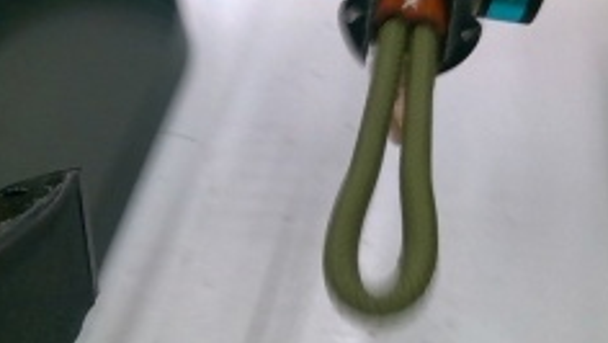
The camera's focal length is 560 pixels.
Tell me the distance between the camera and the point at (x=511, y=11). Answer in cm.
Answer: about 13.4 centimeters
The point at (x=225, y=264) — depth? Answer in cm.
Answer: about 25.3 centimeters
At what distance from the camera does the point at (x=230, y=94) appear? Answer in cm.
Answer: about 31.5 centimeters
